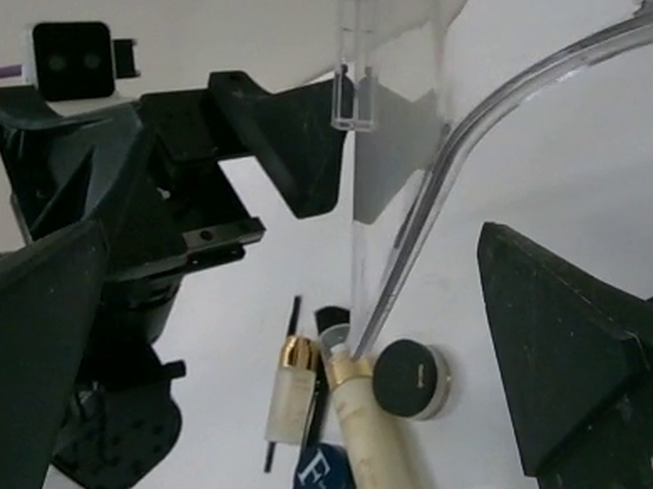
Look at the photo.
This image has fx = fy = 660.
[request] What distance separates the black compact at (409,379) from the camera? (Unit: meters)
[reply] 0.535 meters
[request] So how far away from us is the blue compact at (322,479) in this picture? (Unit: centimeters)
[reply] 55.5 centimeters
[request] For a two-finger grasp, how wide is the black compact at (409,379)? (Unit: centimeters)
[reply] 6.7 centimeters
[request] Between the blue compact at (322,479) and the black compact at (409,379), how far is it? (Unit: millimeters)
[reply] 119 millimeters
